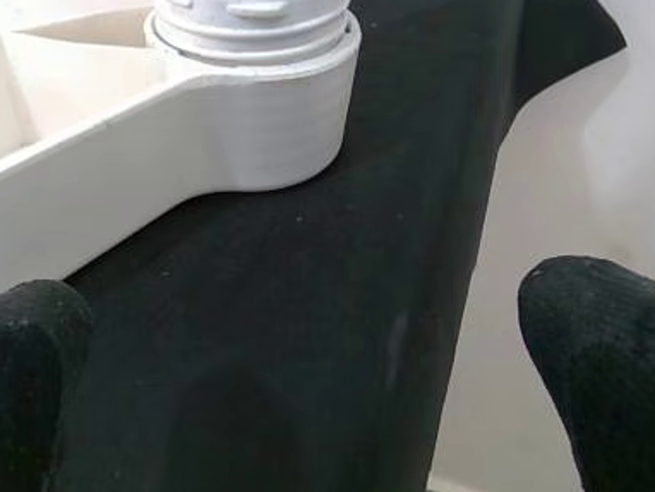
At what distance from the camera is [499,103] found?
0.896 feet

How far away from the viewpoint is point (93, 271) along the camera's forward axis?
0.580 feet

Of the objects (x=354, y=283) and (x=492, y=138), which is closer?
(x=354, y=283)

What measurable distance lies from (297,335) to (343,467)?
36mm

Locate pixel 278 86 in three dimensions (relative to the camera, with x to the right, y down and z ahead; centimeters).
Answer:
(-1.3, -4.1, 17.7)

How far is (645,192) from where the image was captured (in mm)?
511

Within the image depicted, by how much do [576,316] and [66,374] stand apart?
64 mm

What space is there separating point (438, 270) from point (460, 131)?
2.65 inches

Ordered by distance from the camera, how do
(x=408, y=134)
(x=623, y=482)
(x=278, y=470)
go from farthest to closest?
(x=408, y=134)
(x=278, y=470)
(x=623, y=482)

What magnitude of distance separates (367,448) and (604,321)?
0.081m

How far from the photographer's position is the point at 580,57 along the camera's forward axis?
16.81 inches

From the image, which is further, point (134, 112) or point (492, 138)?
point (492, 138)

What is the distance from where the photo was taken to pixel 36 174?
0.474ft

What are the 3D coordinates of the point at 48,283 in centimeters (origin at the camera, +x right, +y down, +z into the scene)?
(-3.9, 0.5, 9.5)

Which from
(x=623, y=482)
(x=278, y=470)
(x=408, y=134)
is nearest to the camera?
(x=623, y=482)

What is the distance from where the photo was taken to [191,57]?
6.83 inches

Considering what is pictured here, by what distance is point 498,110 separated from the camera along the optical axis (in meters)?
0.269

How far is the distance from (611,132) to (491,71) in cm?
24.9

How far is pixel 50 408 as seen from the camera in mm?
80

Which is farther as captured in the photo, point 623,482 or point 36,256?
point 36,256

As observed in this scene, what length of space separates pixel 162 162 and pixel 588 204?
421 millimetres

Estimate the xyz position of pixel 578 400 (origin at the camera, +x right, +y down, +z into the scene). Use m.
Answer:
(0.030, 0.019, 0.088)

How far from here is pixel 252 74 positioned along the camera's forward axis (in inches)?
6.85
